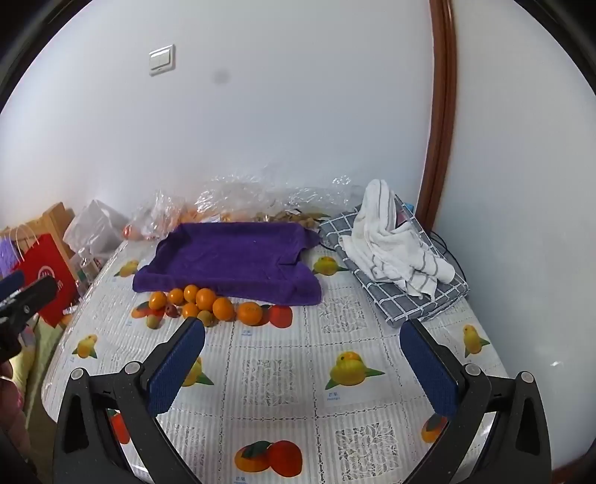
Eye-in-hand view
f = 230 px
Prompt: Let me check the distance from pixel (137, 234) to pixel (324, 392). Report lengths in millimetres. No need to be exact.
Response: 627 mm

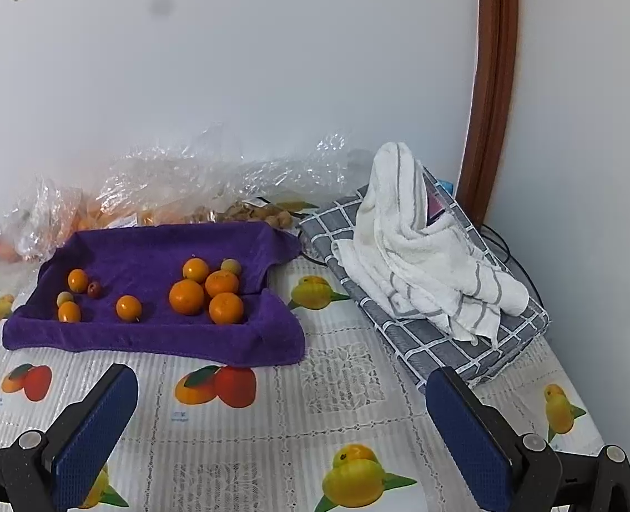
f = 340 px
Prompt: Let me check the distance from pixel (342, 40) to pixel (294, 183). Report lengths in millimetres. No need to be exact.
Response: 260 mm

